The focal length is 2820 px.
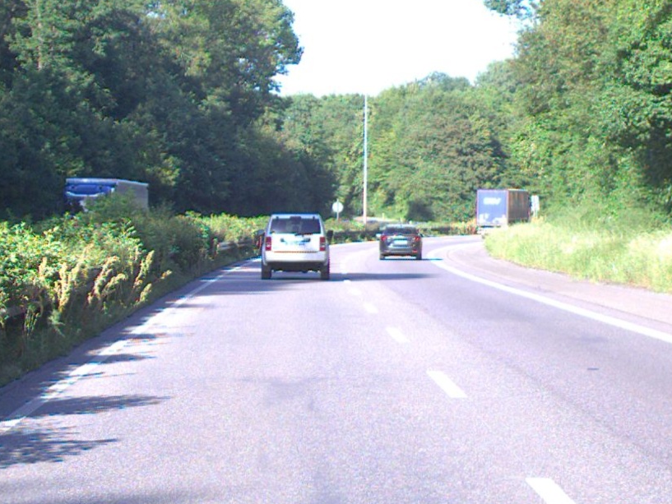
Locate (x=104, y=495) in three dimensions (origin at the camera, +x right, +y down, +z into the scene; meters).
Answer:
(-1.28, 1.34, 15.61)

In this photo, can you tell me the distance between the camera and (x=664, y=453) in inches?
738

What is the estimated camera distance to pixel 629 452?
1856cm

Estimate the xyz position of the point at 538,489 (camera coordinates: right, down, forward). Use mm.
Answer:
(1160, 1351, 16119)

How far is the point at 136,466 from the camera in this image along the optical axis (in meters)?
17.5

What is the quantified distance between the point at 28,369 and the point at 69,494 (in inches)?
460

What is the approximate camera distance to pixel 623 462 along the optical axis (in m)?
17.8

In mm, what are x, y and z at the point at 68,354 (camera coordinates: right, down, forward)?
(-2902, 1106, 30605)

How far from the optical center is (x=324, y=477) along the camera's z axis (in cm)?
1676

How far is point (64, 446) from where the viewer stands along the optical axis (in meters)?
18.9

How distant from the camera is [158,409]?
22.6 metres

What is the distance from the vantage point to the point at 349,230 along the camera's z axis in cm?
7440

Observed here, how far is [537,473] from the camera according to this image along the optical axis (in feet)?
56.2
